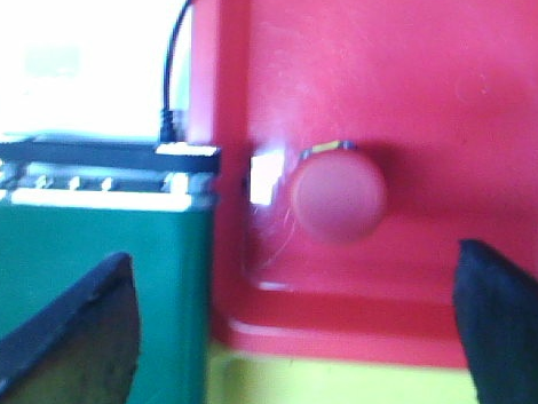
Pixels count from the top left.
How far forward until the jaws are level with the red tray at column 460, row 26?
7.2 in.
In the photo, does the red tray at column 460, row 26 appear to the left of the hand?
Nope.
